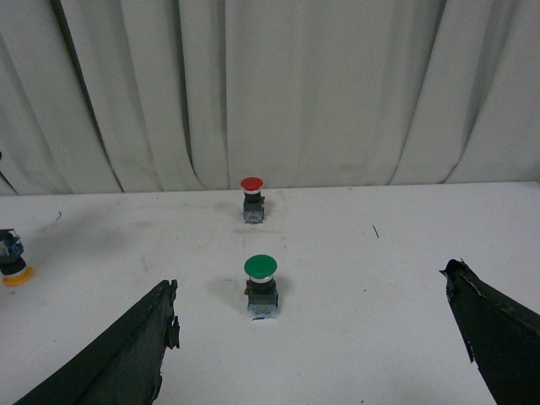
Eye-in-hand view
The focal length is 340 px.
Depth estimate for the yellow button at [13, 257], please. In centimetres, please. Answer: 46.3cm.
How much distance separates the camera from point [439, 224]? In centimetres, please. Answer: 57.9cm.
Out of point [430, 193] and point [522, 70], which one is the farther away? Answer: Point [430, 193].
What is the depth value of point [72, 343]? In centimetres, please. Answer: 39.1cm.
